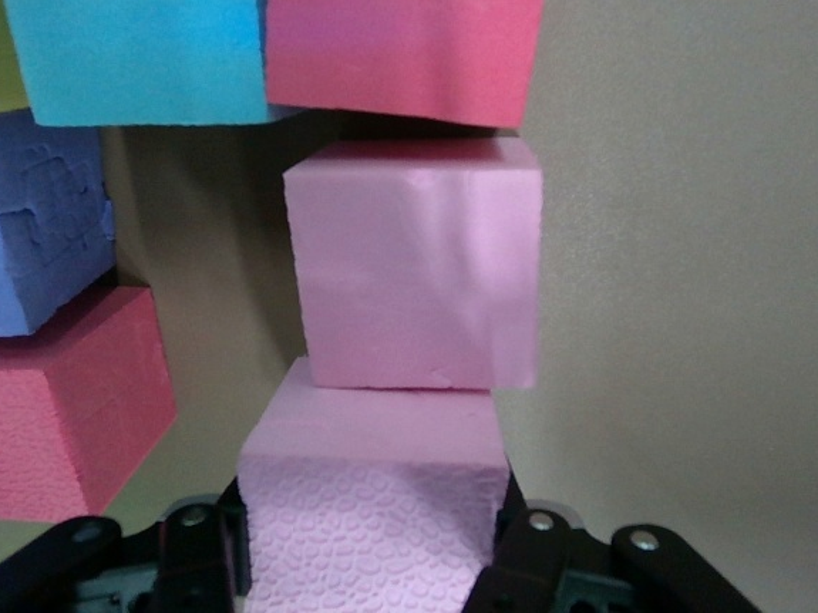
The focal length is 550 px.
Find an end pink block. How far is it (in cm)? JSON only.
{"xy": [370, 526], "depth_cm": 12.0}
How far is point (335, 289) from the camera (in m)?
0.14
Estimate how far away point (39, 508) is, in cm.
17.8
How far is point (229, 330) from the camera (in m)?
0.21
